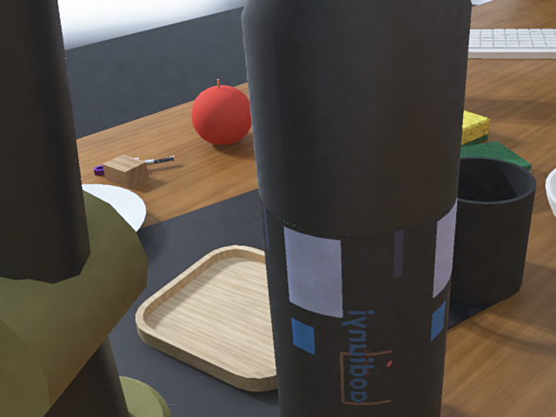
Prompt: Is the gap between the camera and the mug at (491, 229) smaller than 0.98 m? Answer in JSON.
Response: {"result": true}

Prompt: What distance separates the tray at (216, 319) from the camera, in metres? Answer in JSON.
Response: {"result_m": 0.442}

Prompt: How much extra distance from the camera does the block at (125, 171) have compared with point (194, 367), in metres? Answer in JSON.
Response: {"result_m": 0.235}

